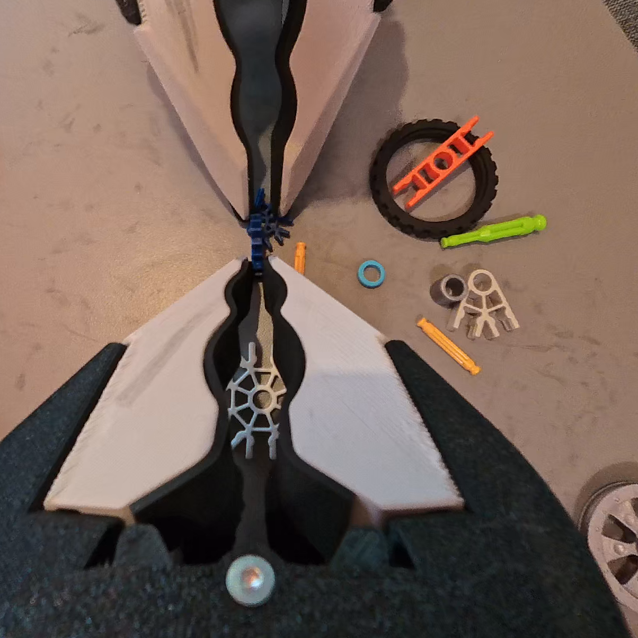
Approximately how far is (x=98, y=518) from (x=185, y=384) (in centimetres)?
2.9

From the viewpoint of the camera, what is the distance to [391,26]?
174mm

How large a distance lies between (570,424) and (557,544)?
0.109 m

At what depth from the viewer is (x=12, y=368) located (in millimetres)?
133

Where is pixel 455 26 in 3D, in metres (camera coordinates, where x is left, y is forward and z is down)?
(-0.053, 0.178, -0.118)

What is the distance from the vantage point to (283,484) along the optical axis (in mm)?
79

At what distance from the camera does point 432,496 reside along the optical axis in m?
0.068

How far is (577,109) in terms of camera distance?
0.180 meters

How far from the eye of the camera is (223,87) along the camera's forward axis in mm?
112

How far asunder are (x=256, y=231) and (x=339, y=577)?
0.114 meters

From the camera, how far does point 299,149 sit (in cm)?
12.8

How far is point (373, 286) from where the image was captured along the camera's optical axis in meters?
0.155

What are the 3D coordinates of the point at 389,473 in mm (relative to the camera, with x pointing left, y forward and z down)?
(-10, 71, 25)

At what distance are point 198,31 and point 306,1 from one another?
0.028 metres

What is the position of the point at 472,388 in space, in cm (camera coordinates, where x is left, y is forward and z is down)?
(-5.1, 15.8, 2.4)

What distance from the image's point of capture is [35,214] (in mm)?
142
